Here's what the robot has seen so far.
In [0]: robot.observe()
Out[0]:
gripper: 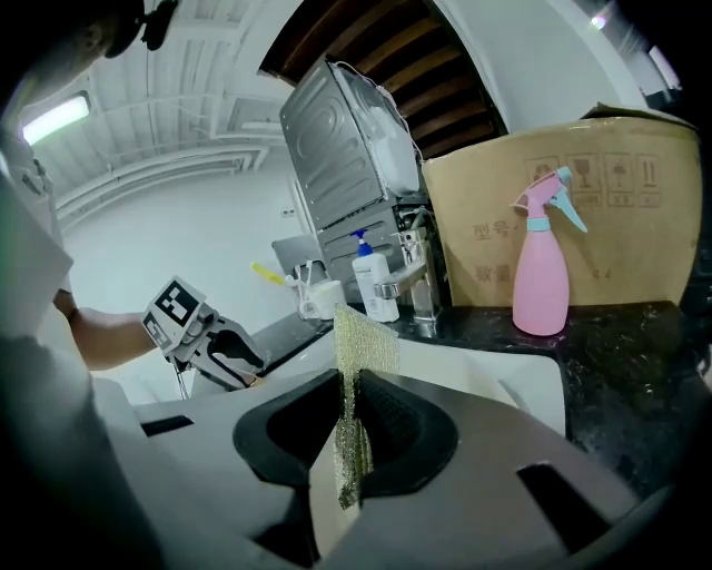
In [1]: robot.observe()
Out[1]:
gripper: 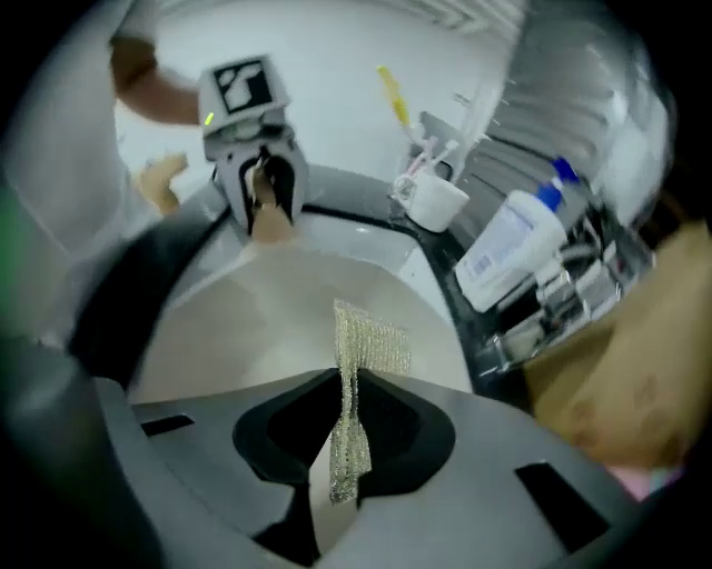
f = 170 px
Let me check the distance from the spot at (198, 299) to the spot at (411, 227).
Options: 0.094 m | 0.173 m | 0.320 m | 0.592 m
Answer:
0.320 m
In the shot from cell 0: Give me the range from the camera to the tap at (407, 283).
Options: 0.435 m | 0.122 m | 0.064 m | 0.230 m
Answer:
0.230 m
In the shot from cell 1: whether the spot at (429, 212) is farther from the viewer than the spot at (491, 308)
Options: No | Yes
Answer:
Yes
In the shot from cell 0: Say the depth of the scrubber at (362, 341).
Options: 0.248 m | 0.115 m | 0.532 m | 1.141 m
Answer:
0.115 m
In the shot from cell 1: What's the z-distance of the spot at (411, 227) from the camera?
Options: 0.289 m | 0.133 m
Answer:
0.289 m
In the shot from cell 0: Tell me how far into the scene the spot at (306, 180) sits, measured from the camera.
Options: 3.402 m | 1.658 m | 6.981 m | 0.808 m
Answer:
0.808 m
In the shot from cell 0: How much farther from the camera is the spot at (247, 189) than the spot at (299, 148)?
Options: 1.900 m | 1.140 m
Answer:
1.140 m
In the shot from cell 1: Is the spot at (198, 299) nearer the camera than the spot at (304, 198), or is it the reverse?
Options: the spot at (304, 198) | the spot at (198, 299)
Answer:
the spot at (198, 299)
